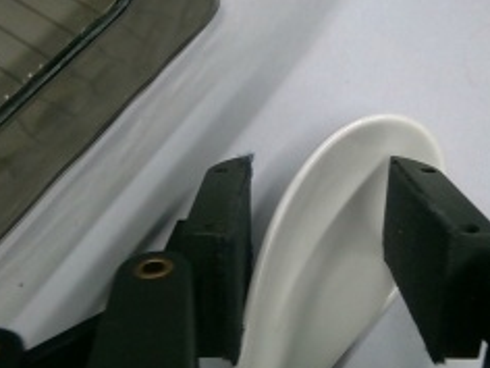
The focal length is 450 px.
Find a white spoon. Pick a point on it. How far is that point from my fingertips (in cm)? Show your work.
Where the fingertips would meet: at (319, 196), depth ≈ 11.4 cm
White spoon: at (320, 287), depth ≈ 9.3 cm
Forward = object depth − fingertip depth = 9.3 − 11.4 = -2.1 cm
Right of the fingertips ≈ -0.1 cm
Down from the fingertips ≈ 1.8 cm
Distance = √(forward² + right² + down²) = √((-2.1)² + (-0.1)² + 1.8²) = 2.8 cm
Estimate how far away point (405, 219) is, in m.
0.086
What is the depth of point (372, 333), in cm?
9.9
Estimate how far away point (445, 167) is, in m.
0.122
